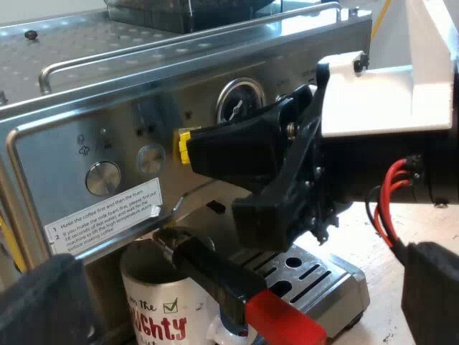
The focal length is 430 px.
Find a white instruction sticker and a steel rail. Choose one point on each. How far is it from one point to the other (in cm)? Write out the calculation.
White instruction sticker: at (104, 219), depth: about 24.3 cm
Steel rail: at (180, 39), depth: about 26.9 cm
Difference in the image plane: about 11.5 cm
Depth difference = 26.9 - 24.3 = 2.6 cm
Total distance = sqrt(difference in the image plane^2 + depth difference^2) = sqrt(11.5^2 + 2.6^2) = 11.8 cm
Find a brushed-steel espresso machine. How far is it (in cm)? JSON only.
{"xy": [107, 108], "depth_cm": 22.3}
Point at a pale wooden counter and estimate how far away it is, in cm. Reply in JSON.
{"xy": [373, 244], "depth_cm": 60.2}
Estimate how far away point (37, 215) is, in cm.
21.6
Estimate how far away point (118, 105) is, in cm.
22.7
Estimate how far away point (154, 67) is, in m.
0.240
